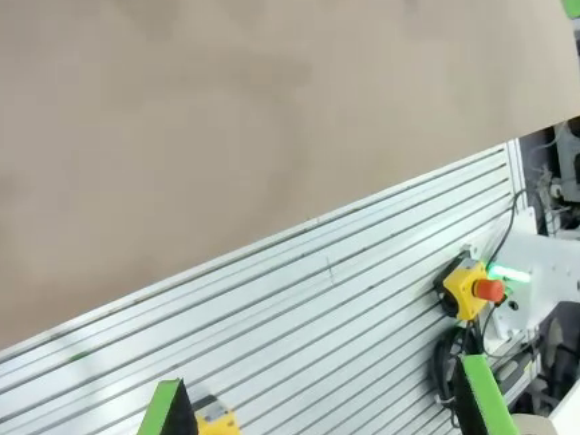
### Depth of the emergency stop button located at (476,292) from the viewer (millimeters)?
744

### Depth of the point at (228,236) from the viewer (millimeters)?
423

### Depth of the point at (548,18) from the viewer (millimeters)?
735

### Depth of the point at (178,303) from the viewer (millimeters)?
548

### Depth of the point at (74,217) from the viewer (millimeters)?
347

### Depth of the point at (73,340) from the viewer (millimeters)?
480

